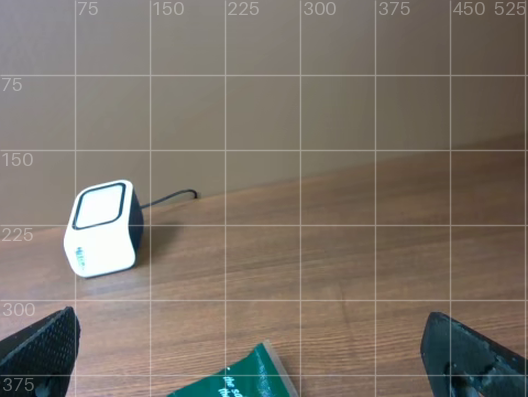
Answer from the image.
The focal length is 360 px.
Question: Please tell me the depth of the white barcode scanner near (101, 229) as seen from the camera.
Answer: 45.5 cm

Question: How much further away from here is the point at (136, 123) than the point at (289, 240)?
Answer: 11.0 cm

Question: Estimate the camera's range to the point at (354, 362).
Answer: 28.7 cm

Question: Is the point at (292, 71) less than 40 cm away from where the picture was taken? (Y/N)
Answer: N

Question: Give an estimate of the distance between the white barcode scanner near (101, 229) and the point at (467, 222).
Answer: 44.8 cm

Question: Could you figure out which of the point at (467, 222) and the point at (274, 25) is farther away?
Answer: the point at (274, 25)

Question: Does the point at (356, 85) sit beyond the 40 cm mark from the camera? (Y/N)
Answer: Y

